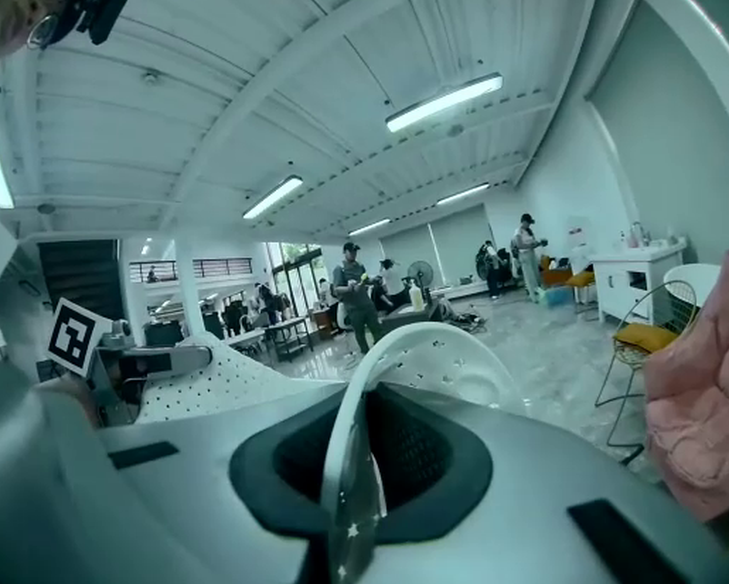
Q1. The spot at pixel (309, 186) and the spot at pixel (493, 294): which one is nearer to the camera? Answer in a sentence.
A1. Looking at the spot at pixel (309, 186) and the spot at pixel (493, 294), the camera sits closer to the spot at pixel (309, 186).

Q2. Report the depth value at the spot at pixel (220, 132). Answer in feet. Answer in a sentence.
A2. From the look of it, the spot at pixel (220, 132) is 4.7 feet from the camera.

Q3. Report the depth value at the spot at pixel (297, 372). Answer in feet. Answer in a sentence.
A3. The distance between the lens and the spot at pixel (297, 372) is 11.6 feet.

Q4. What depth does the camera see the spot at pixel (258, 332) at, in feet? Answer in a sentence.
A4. From the lens, the spot at pixel (258, 332) is about 12.3 feet away.

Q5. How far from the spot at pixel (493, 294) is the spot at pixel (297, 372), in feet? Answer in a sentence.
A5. The actual distance between the spot at pixel (297, 372) and the spot at pixel (493, 294) is close to 15.3 feet.

